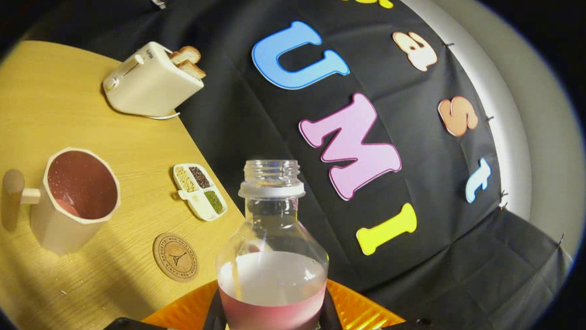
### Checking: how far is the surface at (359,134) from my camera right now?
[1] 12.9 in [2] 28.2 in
[2] 28.2 in

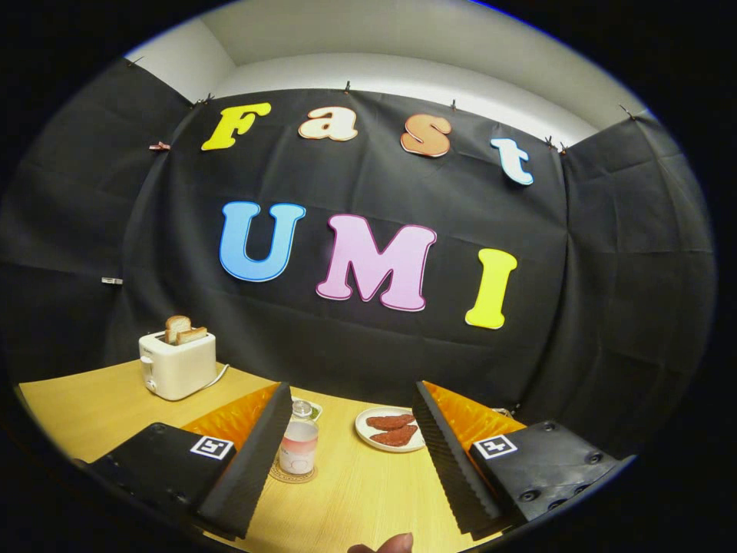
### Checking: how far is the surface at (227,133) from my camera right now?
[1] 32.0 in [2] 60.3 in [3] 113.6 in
[1] 32.0 in

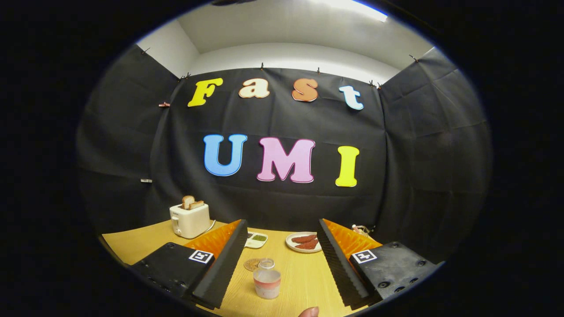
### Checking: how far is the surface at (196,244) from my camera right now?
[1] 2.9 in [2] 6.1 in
[1] 2.9 in

